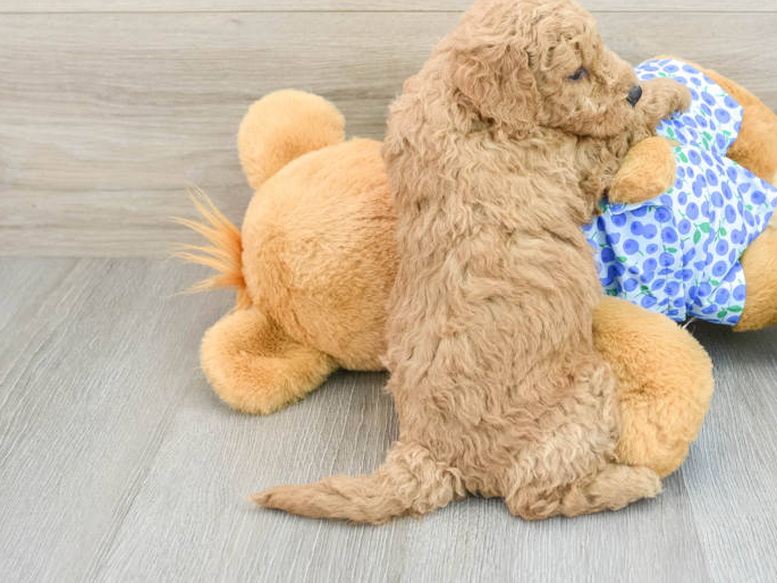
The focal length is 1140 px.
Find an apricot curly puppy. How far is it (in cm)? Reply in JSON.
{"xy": [504, 271], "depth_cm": 59.3}
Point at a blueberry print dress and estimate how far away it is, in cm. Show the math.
Position in the image: (687, 216)
Opposite edges: (669, 315), (715, 82)
Apparent span = √((715 − 669)² + (315 − 82)²) = 237 px
Real span ≈ 13.9 cm
Depth = focal length × real span / apparent span = 1140 × 13.9 / 237 = 66.9 cm
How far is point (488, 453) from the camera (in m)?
0.600
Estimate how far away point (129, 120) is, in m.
0.830
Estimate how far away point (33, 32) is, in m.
0.804
